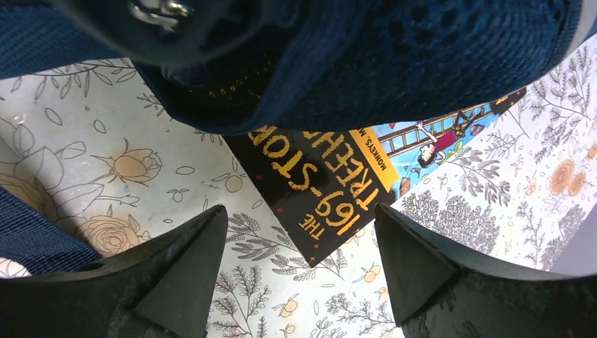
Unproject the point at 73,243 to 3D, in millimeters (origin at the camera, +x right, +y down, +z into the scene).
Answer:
(-100, 31, 132)

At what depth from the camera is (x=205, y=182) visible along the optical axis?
15.4cm

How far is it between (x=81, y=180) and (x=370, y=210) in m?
0.148

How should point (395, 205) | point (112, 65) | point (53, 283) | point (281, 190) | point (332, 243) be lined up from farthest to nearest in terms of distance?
point (395, 205)
point (332, 243)
point (281, 190)
point (112, 65)
point (53, 283)

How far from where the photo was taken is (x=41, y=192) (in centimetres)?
12.5

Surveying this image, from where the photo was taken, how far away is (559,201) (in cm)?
33.0

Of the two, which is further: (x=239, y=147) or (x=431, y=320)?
(x=239, y=147)

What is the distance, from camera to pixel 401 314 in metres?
0.109

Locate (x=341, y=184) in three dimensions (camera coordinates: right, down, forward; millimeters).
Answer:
(22, 6, 167)

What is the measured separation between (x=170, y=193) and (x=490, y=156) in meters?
0.245

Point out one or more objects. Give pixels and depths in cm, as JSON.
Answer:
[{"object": "paperback", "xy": [320, 180], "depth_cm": 16.0}]

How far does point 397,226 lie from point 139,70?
0.386 ft

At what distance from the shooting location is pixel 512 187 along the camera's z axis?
0.920 ft

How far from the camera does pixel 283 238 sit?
18.5 centimetres

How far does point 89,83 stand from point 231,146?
0.061m

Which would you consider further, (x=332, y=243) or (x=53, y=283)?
(x=332, y=243)

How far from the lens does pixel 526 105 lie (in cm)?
25.2

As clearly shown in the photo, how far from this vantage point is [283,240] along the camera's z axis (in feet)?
0.610
